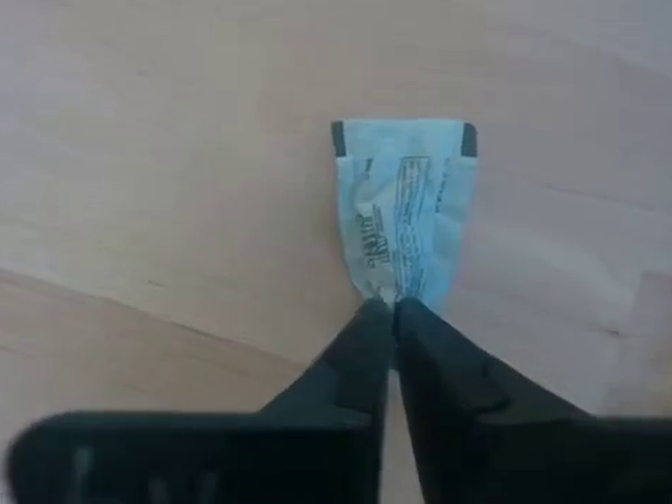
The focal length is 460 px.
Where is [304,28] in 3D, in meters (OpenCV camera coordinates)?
(-0.007, -0.047, 0.094)

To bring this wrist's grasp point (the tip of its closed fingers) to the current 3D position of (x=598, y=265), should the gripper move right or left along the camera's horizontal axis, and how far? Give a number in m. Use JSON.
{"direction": "right", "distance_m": 0.045}

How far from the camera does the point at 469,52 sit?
0.095 meters

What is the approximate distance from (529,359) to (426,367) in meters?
0.030

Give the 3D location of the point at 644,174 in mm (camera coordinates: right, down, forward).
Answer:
(69, -17, 97)

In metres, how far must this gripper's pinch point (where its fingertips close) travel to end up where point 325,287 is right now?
0.023

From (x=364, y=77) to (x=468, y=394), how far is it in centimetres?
6.6

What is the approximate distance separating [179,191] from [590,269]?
90 millimetres

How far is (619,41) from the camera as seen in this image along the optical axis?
96 mm

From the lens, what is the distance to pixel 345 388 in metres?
0.064

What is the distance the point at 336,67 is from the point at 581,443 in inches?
3.21

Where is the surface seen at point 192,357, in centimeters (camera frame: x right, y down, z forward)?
(-3.0, 2.2, 9.6)

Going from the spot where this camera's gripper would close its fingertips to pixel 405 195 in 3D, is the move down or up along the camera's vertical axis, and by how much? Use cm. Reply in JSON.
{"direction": "up", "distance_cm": 3.0}

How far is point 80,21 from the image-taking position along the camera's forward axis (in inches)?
3.64

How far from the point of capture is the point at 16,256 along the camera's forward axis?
9.4 cm

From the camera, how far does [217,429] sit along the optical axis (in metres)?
0.033

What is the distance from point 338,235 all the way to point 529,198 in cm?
4.2

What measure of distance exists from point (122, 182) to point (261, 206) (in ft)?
0.095

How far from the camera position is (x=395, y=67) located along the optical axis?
95 millimetres

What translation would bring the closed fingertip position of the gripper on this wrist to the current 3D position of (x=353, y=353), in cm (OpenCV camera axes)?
(-1.1, -0.1, -3.3)

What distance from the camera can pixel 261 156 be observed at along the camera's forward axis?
0.095 meters

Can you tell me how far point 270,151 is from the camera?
3.74 inches
